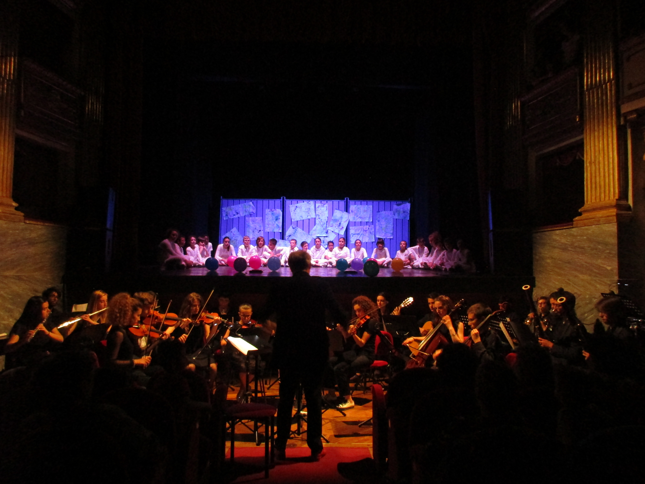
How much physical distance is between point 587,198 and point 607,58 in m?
2.13

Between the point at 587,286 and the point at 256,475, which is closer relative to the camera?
the point at 256,475

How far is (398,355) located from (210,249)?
8.03 meters

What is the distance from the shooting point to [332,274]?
8562 millimetres

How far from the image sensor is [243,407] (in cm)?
312

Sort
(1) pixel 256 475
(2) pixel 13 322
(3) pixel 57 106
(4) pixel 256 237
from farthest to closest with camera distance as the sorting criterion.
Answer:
(4) pixel 256 237, (3) pixel 57 106, (2) pixel 13 322, (1) pixel 256 475

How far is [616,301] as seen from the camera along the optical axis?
4.23m

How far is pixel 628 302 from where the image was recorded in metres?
4.81

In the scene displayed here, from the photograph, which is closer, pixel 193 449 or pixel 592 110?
pixel 193 449

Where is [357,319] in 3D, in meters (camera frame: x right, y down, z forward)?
(0.44, 0.98, 5.48)

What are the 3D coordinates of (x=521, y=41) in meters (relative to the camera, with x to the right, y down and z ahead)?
(3.98, -3.99, 8.63)

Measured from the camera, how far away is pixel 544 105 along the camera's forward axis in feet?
26.6

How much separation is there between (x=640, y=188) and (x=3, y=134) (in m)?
9.50

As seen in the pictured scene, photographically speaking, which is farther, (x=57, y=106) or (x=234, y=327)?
(x=57, y=106)

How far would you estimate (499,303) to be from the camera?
5738mm

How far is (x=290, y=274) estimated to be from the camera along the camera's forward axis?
8.63 m

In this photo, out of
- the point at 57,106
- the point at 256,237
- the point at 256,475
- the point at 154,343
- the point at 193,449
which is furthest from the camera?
the point at 256,237

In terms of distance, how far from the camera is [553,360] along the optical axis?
445 centimetres

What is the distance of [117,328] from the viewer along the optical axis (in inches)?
170

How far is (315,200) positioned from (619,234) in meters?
8.37

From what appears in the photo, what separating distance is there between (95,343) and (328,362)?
2.58 metres

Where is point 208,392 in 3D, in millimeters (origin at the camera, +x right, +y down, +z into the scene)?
(-759, 1003, 2887)

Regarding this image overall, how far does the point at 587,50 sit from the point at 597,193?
7.76ft
